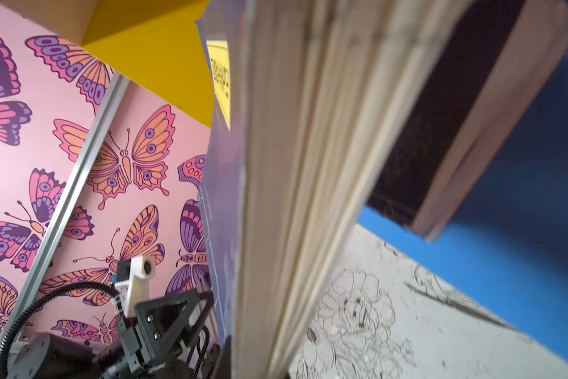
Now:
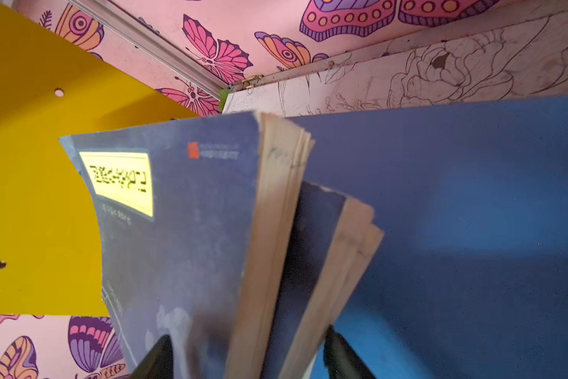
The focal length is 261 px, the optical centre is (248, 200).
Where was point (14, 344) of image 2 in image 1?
[147, 208]
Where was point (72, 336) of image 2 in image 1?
[183, 217]
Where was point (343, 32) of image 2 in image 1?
out of view
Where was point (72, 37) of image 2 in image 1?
out of view
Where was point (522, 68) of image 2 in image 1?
out of view
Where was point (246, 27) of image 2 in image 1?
out of view
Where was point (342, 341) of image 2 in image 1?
on the gripper
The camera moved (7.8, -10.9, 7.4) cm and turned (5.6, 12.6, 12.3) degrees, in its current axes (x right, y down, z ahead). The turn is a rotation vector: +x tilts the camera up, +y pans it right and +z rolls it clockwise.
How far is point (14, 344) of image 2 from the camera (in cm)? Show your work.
Same point in image 1: (147, 208)
Lens distortion: small, but non-square pixels can throw off triangulation
Estimated depth ~ 49.5 cm
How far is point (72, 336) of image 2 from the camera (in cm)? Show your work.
Same point in image 1: (183, 217)
Lens distortion: small, but non-square pixels can throw off triangulation
Estimated depth ~ 55.0 cm
